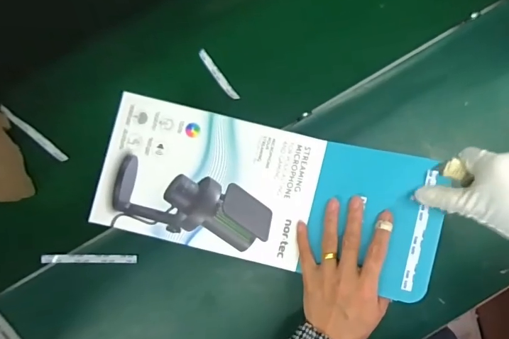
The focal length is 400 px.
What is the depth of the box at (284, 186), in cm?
43.1
